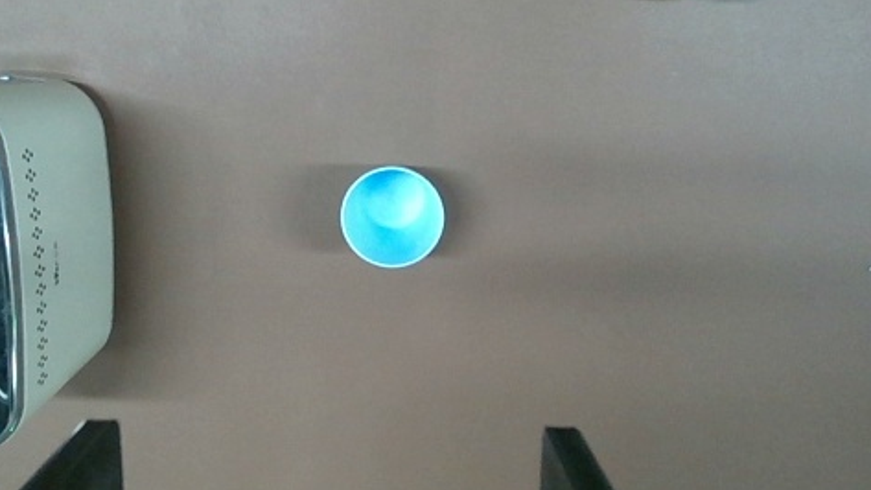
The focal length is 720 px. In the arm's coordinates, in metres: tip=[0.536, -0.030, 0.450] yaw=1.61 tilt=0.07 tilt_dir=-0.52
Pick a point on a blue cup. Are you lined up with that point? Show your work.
Blue cup: pixel (391, 214)
Spot straight below the gripper: (384, 193)
Error right in the picture ≈ 0.005 m
Error up in the picture ≈ -0.018 m
Picture right, in the arm's axes = (cos(yaw), sin(yaw)) = (cos(1.61), sin(1.61)) = (-0.039, 0.999)
Picture up, in the arm's axes = (-sin(yaw), cos(yaw)) = (-0.999, -0.039)
Move = error right × picture right + error up × picture up = 0.005 × (-0.039, 0.999) + (-0.018) × (-0.999, -0.039) = (0.018, 0.006) m
Target = tip + move = (0.536, -0.030) + (0.018, 0.006) = (0.554, -0.024) m
Length of the move = √(0.018² + 0.006²) = 0.019 m
Lined up (within 0.02 m)? 0.019 < 0.02, so yes
